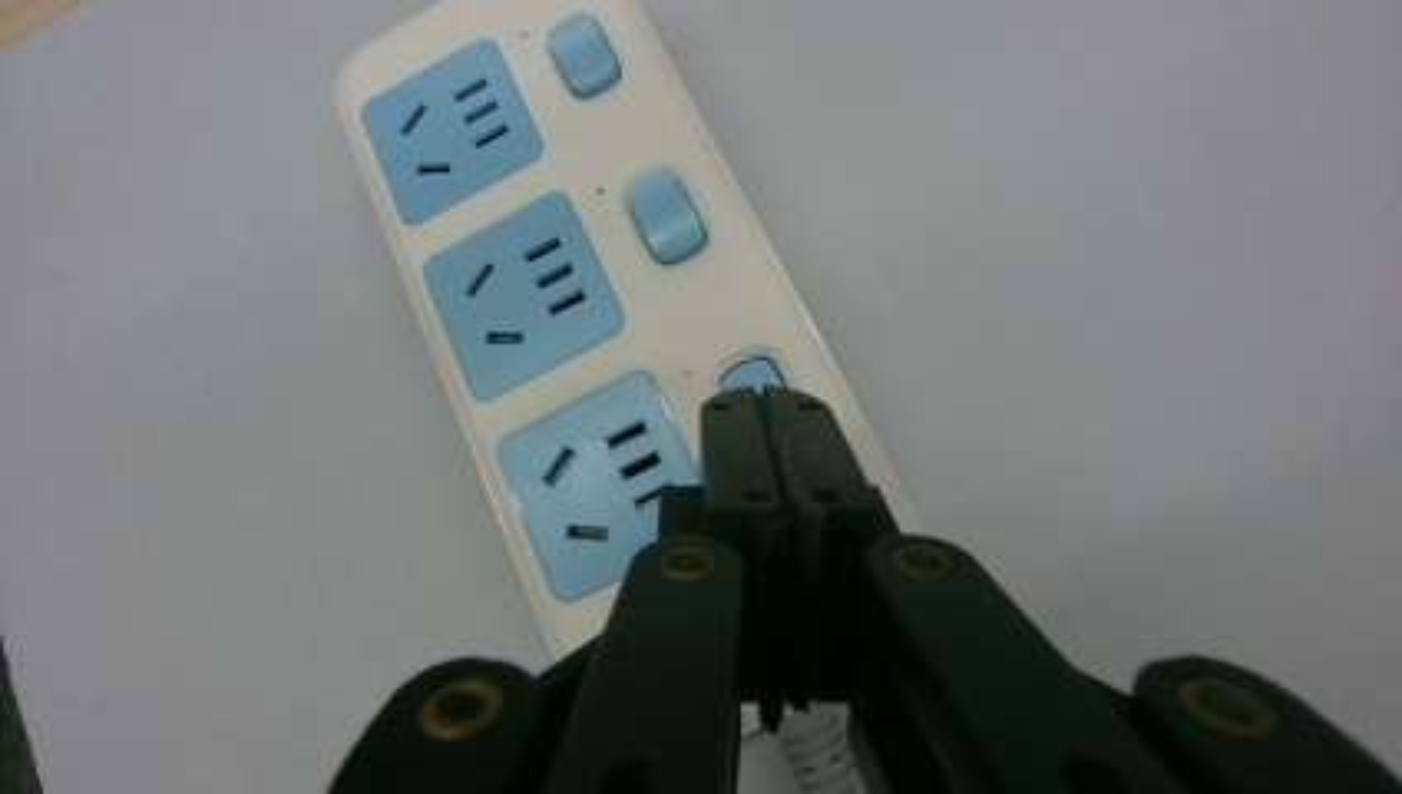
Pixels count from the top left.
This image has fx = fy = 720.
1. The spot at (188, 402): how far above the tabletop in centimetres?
0.0 cm.
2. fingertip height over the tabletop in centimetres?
4.6 cm.
